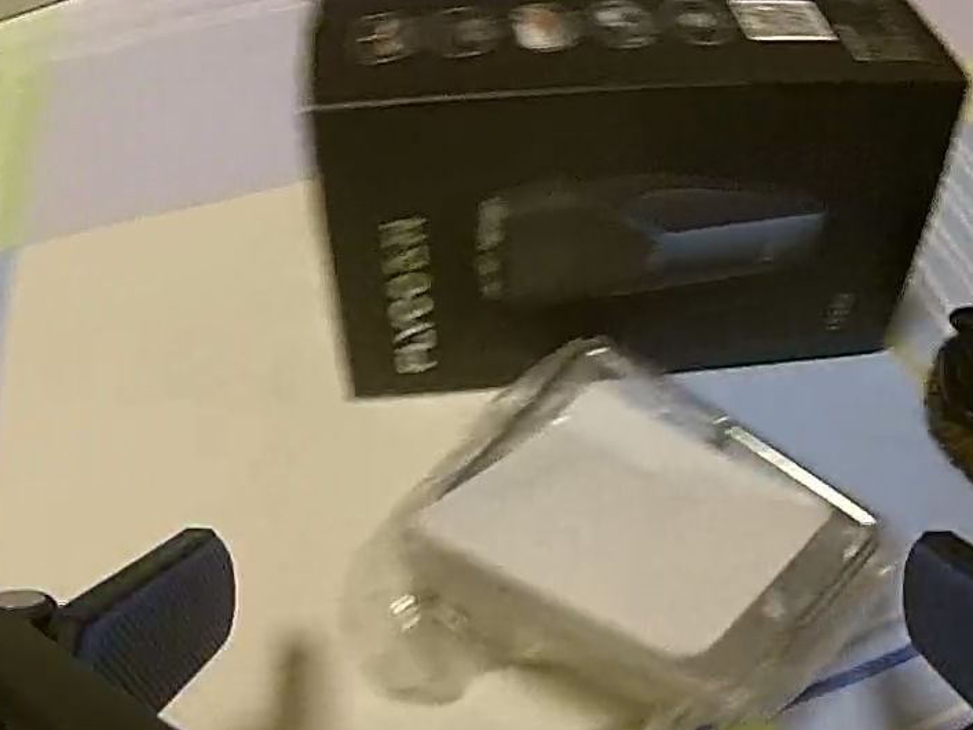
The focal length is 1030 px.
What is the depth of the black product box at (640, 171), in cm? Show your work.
True span ≈ 12.3 cm
Edge pixels: (322, 196), (948, 148)
Span in pixels = √((948 − 322)² + (196 − 148)²) = 628 px
Depth = focal length × true span ÷ span in pixels = 1030 × 12.3 ÷ 628 = 20.2 cm
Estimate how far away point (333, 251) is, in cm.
19.4
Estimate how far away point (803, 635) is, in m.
0.161
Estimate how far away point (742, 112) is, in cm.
18.6
